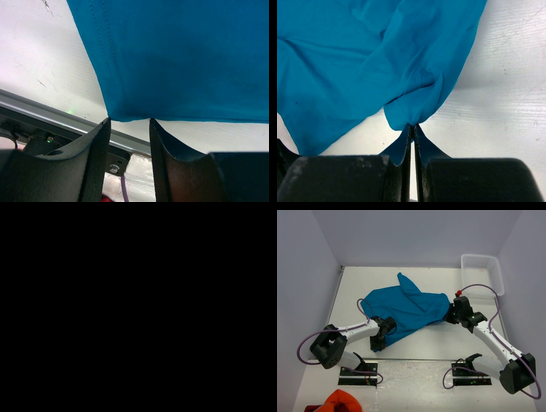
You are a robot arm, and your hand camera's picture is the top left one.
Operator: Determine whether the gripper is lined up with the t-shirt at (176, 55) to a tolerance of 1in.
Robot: No
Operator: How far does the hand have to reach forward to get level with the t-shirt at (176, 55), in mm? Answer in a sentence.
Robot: The remaining forward travel before the fingers are even with the t-shirt at (176, 55) is 7mm.
